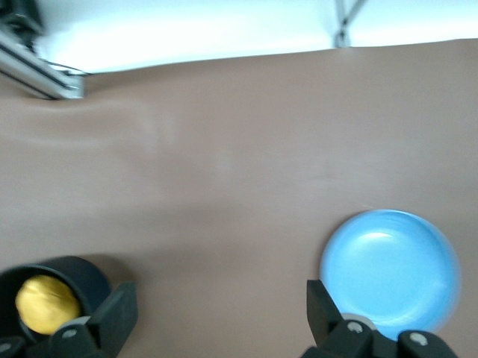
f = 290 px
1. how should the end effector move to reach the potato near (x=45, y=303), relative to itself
267 mm to the left, 145 mm down, 233 mm forward.
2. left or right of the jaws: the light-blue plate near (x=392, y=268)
Right.
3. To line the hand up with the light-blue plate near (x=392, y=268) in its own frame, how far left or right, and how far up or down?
250 mm to the right, 112 mm down.
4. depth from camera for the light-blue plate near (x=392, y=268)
449 mm.
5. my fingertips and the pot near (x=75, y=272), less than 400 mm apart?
Yes.
